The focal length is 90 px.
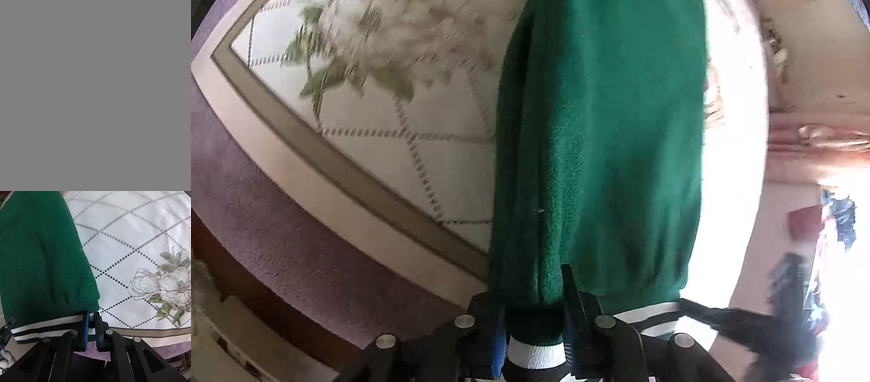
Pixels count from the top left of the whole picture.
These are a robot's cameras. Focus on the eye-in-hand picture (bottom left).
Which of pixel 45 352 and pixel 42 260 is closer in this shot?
pixel 45 352

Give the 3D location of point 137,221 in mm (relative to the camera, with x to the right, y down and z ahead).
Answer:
(53, -82, 84)

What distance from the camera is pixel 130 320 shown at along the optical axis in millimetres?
123

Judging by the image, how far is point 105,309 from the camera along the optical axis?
12.8 cm

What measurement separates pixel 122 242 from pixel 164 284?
7.7 cm

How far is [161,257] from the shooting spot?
8.9 centimetres

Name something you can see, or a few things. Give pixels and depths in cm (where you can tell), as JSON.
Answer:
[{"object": "hem", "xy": [47, 327]}, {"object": "green jacket", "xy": [39, 256]}, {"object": "printed flower", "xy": [172, 285]}, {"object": "white quilted cover", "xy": [143, 235], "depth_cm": 8.8}]

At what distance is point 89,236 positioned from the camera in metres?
0.108

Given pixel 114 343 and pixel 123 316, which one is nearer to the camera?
pixel 114 343

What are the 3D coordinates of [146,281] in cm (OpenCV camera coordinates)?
(6.4, -0.7, 10.3)

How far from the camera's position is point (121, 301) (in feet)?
0.389

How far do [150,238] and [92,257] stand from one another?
0.266 ft

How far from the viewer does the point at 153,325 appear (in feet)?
0.375

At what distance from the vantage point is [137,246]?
0.311 ft

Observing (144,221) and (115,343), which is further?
(144,221)

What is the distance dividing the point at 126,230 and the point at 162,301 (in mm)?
105

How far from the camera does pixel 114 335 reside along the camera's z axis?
0.209 feet
